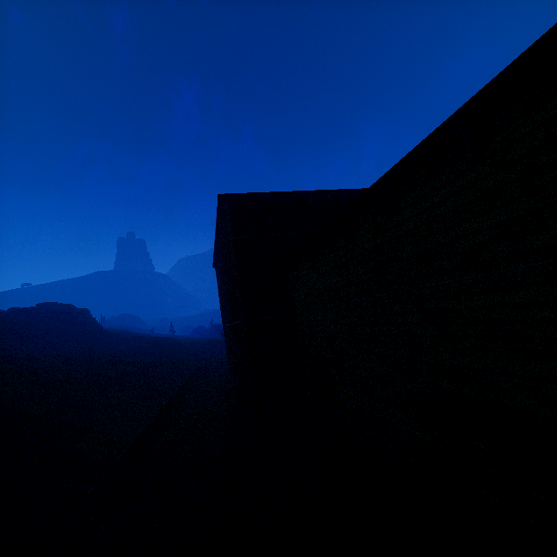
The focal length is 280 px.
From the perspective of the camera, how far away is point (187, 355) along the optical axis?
134ft

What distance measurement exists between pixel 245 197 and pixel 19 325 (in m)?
42.0

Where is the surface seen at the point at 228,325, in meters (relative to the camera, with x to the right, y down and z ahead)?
(-3.71, 3.51, 20.62)

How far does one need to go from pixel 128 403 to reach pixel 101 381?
14.3 feet

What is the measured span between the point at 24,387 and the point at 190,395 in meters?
10.2

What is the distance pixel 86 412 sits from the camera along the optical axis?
16781mm

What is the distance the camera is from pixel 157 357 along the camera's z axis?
41188mm

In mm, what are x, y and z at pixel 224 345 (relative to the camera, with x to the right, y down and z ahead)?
(-10620, 12999, 54375)

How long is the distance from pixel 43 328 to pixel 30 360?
62.1ft

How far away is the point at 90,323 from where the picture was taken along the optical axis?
53.8 meters

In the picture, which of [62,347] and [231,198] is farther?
[62,347]

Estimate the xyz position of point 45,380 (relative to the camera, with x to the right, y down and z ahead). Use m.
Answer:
(-16.09, 7.07, 19.25)

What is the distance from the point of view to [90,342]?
143 ft

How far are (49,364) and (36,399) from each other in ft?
40.3

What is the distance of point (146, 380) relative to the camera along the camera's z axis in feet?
84.8

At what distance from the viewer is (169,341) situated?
52.3 m

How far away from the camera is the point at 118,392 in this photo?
70.7 feet

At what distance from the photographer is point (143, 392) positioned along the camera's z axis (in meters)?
22.5

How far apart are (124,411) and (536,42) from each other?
23.1 m
